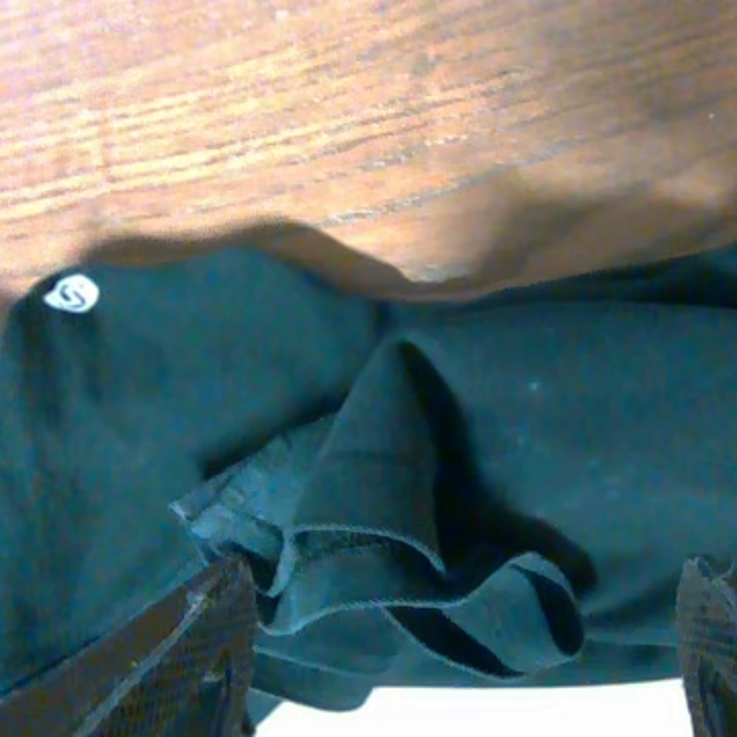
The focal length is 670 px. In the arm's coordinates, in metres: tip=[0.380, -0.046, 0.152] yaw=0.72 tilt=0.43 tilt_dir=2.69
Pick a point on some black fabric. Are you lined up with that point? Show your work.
Black fabric: at (467, 463)
Where the gripper would land: (530, 462)
Error right in the picture ~ -0.020 m
Error up in the picture ~ -0.002 m
Picture right, in the arm's axes = (cos(yaw), sin(yaw)) = (cos(0.72), sin(0.72)) = (0.752, 0.659)
Picture up, in the arm's axes = (-sin(yaw), cos(yaw)) = (-0.659, 0.752)
Move = error right * picture right + error up * picture up = -0.020 * (0.752, 0.659) + (-0.002) * (-0.659, 0.752) = (-0.014, -0.015) m
New position = tip + move = (0.380, -0.046) + (-0.014, -0.015) = (0.366, -0.061) m
Length of the move = sqrt((-0.014)**2 + (-0.015)**2) = 0.021 m
Lined up (within 0.02 m)? 0.021 >= 0.02, so no
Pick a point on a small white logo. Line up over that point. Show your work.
Small white logo: at (72, 295)
Where the gripper would land: (530, 462)
Error right in the picture ~ -0.177 m
Error up in the picture ~ 0.054 m
Picture right, in the arm's axes = (cos(yaw), sin(yaw)) = (cos(0.72), sin(0.72)) = (0.752, 0.659)
Picture up, in the arm's axes = (-sin(yaw), cos(yaw)) = (-0.659, 0.752)
Move = error right * picture right + error up * picture up = -0.177 * (0.752, 0.659) + 0.054 * (-0.659, 0.752) = (-0.169, -0.076) m
New position = tip + move = (0.380, -0.046) + (-0.169, -0.076) = (0.211, -0.122) m
Length of the move = sqrt((-0.169)**2 + (-0.076)**2) = 0.185 m
Already lined up (within 0.02 m)? 0.185 >= 0.02, so no
